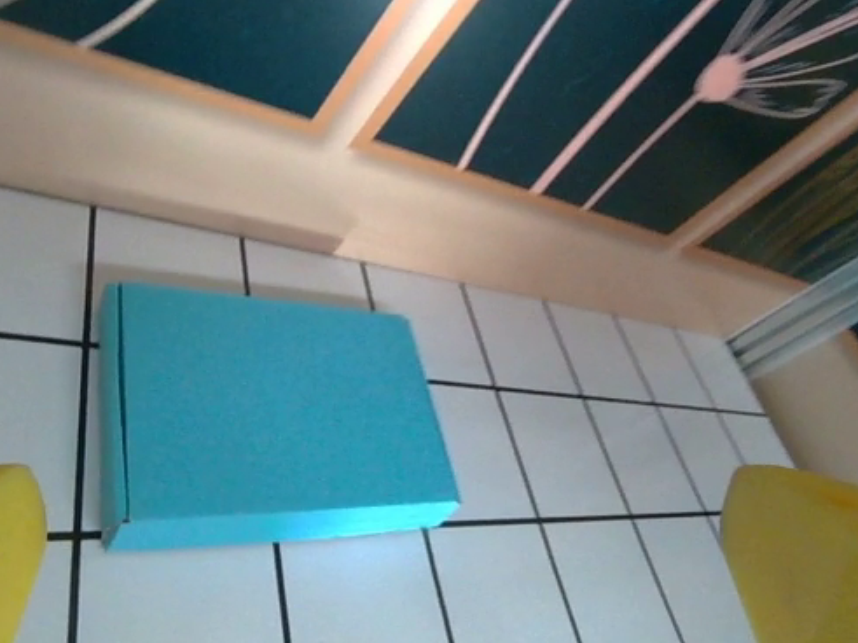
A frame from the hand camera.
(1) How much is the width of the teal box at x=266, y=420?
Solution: About 5.3 inches
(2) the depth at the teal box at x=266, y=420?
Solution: About 14.4 inches
